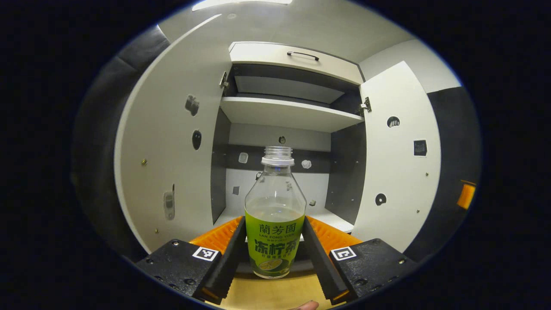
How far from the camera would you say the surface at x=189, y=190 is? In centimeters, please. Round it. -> 19 centimeters.
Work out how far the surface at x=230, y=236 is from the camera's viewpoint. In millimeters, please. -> 96 millimeters.
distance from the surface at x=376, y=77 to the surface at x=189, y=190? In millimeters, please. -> 588 millimeters.
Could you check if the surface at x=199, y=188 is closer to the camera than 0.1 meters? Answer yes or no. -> No.
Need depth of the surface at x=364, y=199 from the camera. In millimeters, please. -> 344 millimeters.
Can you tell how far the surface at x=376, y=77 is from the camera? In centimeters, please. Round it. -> 27 centimeters.
